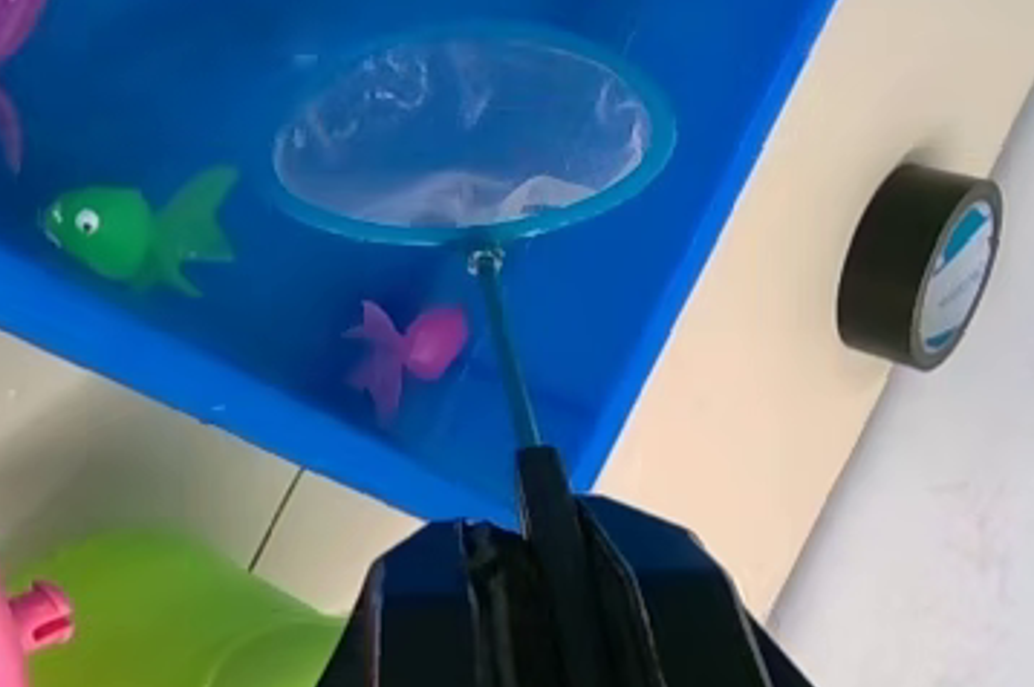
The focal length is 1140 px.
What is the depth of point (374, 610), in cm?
7.5
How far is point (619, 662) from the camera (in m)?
0.072
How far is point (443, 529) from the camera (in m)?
0.086
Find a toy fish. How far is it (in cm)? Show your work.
Pixel: (428, 347)
Edge pixels: (349, 386), (438, 307)
Span in the image = √((438 - 349)² + (386 - 307)²) = 119 px
Real span ≈ 2.8 cm
Distance from the camera = focal length · real span / span in the image = 1140 · 2.8 / 119 = 26.8 cm
